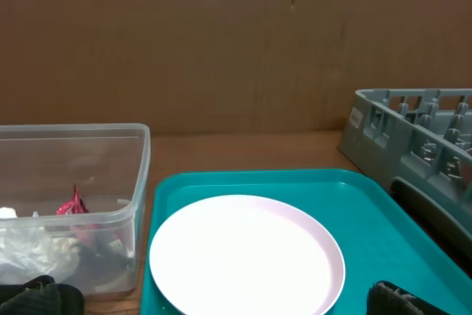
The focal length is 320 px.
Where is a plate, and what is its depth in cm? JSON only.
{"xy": [248, 271], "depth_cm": 31.2}
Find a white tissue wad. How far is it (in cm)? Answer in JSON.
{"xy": [12, 254], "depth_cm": 24.4}
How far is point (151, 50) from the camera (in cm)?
52.5
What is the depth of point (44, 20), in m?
0.487
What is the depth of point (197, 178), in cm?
44.4
